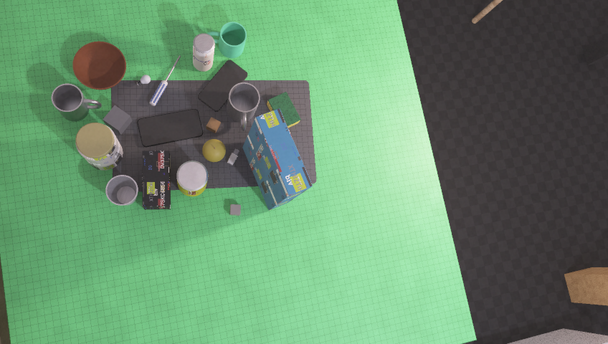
- Is it the case that the box at pixel (275, 160) lies farther from the camera than the screwdriver at pixel (161, 87)?
- no
- What's the distance from my viewpoint to the phone at pixel (170, 127)? Round it.
- around 5 ft
- What is the distance between the camera and the spot at (115, 110)? Round it.
- around 4 ft
- Say the depth of the spot at (82, 149). Round it.
- around 4 ft
- I'd like the distance from the camera to the spot at (89, 113). Round it.
- around 4 ft
- What's the camera depth reading for the spot at (198, 128)? Round it.
- around 5 ft
- I'd like to know the distance between the spot at (273, 198) and the phone at pixel (170, 127). Round it.
- around 1 ft
